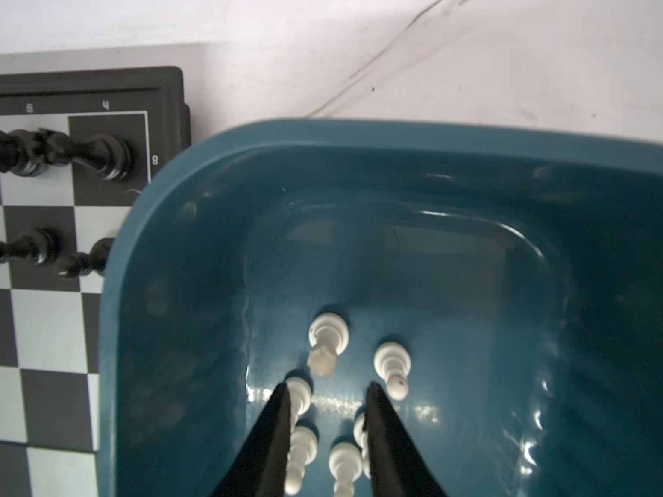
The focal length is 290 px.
The spot at (586,287) has a depth from the camera of 11 cm.
In camera coordinates, the spot at (446,11) has a depth of 11 cm.
The spot at (57,45) has a depth from the camera of 13 cm.
Measured from the camera, the spot at (396,112) is 12 cm away.
